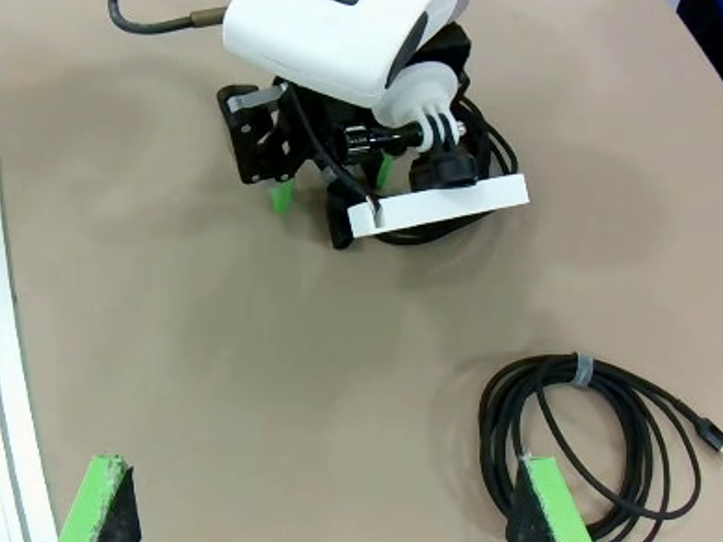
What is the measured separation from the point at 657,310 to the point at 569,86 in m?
0.190

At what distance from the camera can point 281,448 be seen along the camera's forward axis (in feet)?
1.236

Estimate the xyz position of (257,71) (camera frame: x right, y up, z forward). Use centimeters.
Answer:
(-7.5, 14.8, 47.8)

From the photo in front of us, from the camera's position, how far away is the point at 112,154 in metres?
0.440

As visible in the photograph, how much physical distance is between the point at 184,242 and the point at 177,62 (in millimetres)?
152

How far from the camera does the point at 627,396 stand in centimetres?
39.6

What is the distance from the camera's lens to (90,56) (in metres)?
0.473

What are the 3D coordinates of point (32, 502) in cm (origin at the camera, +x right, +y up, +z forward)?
(-26.0, -18.4, 47.0)

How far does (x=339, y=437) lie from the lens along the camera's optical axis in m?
0.383

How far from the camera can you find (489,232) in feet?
1.464

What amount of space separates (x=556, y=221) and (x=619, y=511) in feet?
0.650

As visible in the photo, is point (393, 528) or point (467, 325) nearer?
point (393, 528)

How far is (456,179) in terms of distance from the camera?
0.879 feet

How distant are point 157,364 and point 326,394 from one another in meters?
0.103

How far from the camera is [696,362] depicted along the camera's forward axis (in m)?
0.427

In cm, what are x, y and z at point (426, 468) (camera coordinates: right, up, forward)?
(3.9, -11.5, 38.1)

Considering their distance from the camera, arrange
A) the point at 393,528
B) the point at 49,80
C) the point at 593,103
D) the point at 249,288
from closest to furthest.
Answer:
the point at 393,528 → the point at 249,288 → the point at 49,80 → the point at 593,103

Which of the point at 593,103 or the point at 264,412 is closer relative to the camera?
the point at 264,412

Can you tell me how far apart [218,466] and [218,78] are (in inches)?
10.86

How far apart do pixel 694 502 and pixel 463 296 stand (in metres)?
0.194

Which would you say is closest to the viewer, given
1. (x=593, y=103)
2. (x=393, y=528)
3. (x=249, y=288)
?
(x=393, y=528)

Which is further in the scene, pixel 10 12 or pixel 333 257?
pixel 10 12

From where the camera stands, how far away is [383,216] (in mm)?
270
